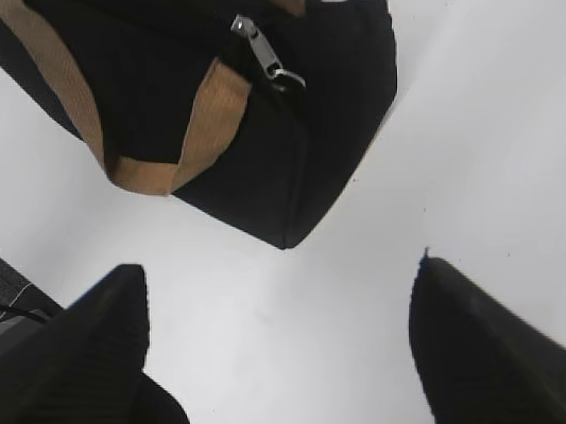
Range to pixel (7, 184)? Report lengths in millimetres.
444mm
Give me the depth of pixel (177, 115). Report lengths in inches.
12.4in
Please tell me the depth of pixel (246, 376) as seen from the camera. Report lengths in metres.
0.406m
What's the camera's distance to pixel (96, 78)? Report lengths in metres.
0.320m
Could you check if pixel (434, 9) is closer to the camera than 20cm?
no
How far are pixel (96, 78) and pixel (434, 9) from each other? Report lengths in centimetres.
27.4cm
